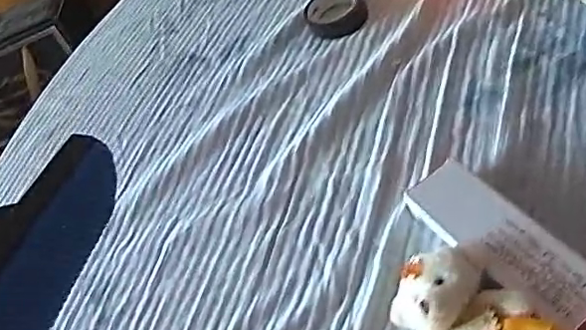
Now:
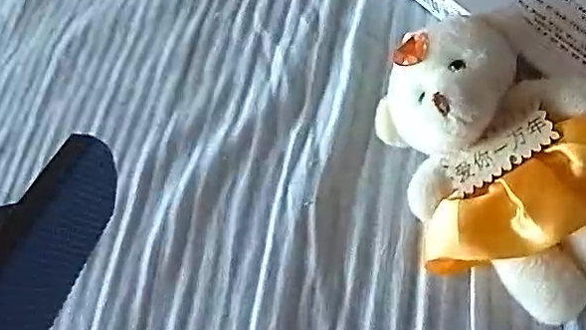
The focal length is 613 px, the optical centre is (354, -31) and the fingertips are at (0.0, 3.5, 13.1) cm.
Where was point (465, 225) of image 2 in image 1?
out of view
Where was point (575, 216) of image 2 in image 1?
out of view
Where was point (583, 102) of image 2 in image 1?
[519, 306]
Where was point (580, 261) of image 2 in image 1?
out of view
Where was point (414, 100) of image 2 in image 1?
[411, 301]
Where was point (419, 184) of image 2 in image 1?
out of view
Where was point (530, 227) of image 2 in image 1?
out of view
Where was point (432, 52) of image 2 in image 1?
[424, 272]
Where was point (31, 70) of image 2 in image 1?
[145, 255]
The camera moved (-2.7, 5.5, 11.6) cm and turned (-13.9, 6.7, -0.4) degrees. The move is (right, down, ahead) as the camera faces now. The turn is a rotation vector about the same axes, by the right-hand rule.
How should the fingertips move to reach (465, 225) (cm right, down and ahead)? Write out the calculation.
Match in image 1: out of view, so can't triangulate
Depth by eye ≈ 17.4 cm
Right of the camera ≈ 3.4 cm
Down from the camera ≈ 7.8 cm
Offset = (right, down, depth) − fingertips = (3.4, 7.8, 17.4) − (0.0, 3.5, 13.1) = (3.4, 4.3, 4.3) cm
Between the fingers? no
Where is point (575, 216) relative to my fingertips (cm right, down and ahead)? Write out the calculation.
Match in image 1: out of view, so can't triangulate
Depth by eye ≈ 16.4 cm
Right of the camera ≈ 6.6 cm
Down from the camera ≈ 7.4 cm
Offset = (right, down, depth) − fingertips = (6.6, 7.4, 16.4) − (0.0, 3.5, 13.1) = (6.6, 3.9, 3.3) cm
Between the fingers? no
